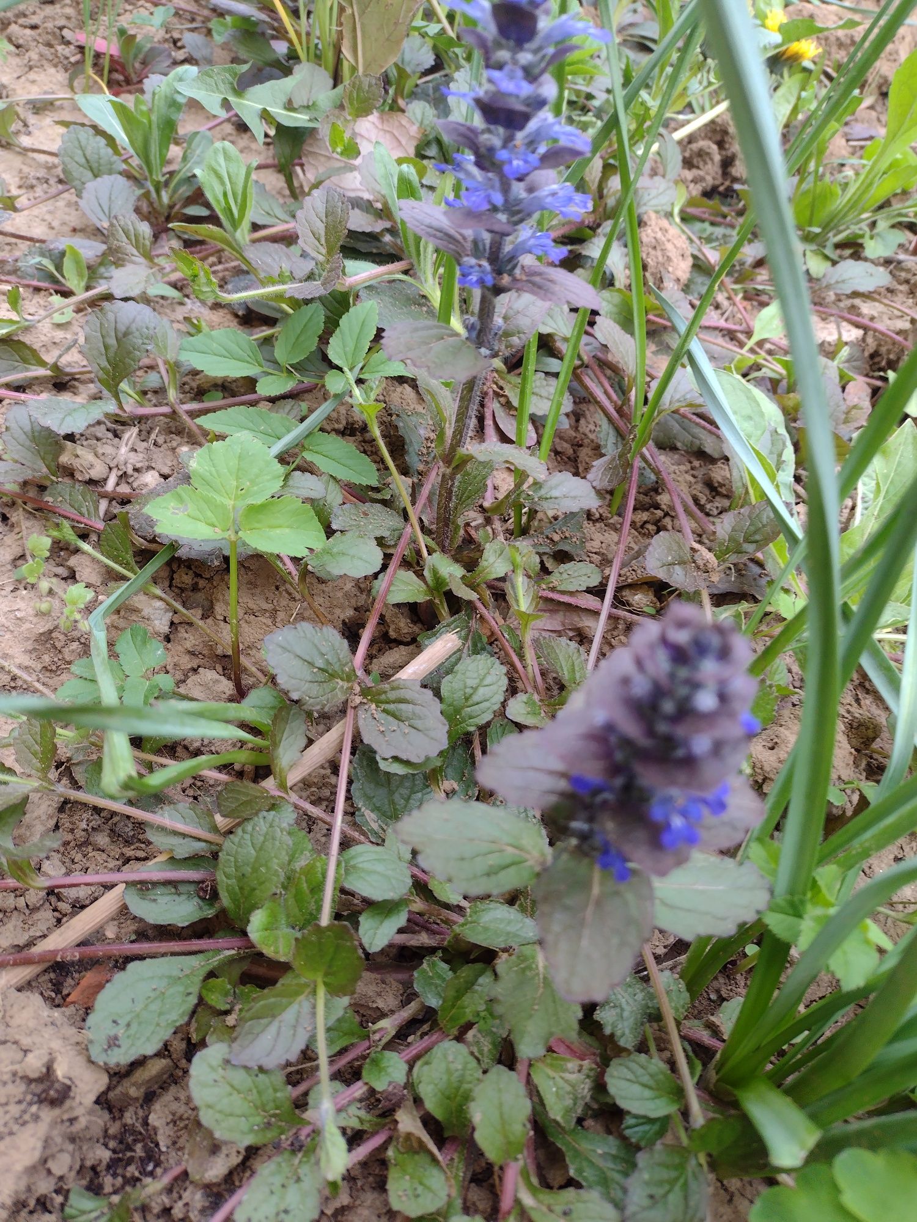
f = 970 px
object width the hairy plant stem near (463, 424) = 0.5 centimeters.
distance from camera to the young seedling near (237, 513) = 22.3 centimeters.
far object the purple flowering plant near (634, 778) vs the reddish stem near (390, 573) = The reddish stem.
